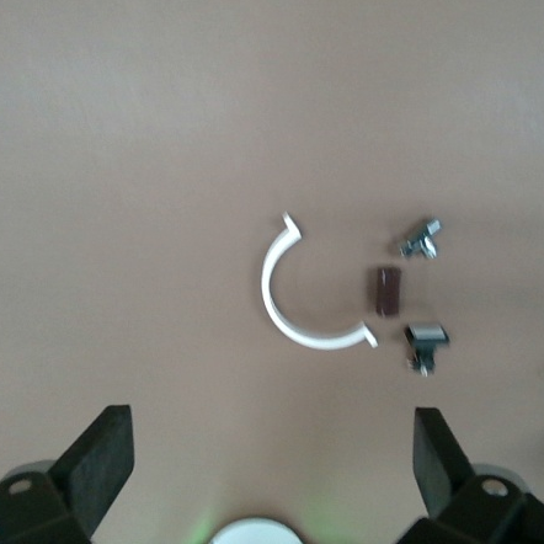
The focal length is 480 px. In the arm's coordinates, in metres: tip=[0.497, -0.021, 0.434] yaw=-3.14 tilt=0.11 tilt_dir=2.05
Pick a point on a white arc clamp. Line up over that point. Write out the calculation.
White arc clamp: pixel (289, 236)
Spot straight below the gripper: (276, 241)
Gap right in the image ~ 0.016 m
Gap up in the image ~ 0.005 m
Image right, in the arm's axes = (cos(yaw), sin(yaw)) = (cos(-3.14), sin(-3.14)) = (-1.000, -0.002)
Image up, in the arm's axes = (-sin(yaw), cos(yaw)) = (0.002, -1.000)
Move = gap right * image right + gap up * image up = 0.016 * (-1.000, -0.002) + 0.005 * (0.002, -1.000) = (-0.016, -0.005) m
Target = tip + move = (0.497, -0.021) + (-0.016, -0.005) = (0.481, -0.026) m
Distance to move = sqrt((-0.016)**2 + (-0.005)**2) = 0.017 m
Lined up already (within 0.02 m)? 0.017 < 0.02, so yes
